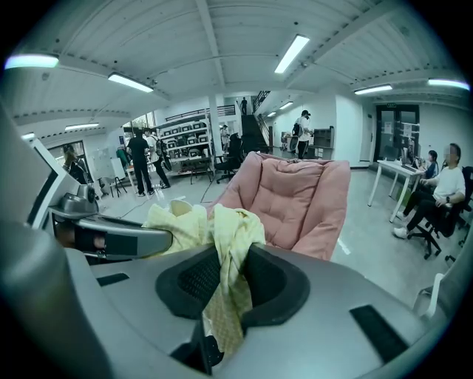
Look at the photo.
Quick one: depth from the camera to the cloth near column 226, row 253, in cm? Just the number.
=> 8.9
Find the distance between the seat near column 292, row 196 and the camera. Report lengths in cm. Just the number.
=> 58.6
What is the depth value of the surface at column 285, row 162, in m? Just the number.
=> 0.631
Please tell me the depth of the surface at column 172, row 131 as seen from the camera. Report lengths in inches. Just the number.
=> 118.4
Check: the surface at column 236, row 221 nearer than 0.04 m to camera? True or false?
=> False.
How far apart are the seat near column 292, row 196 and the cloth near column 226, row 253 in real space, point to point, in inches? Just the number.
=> 23.4
